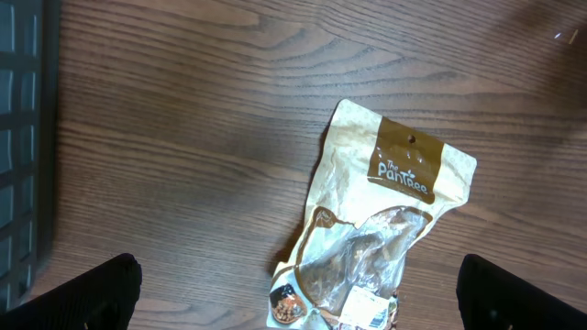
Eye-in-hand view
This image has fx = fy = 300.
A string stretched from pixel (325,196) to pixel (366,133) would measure 2.7 inches.
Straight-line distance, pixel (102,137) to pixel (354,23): 9.5 inches.
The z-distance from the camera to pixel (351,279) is 11.2 inches.
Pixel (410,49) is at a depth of 10.6 inches.
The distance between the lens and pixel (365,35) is 10.3 inches.
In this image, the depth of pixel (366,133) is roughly 10.7 inches.
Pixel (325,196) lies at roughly 10.9 inches from the camera.
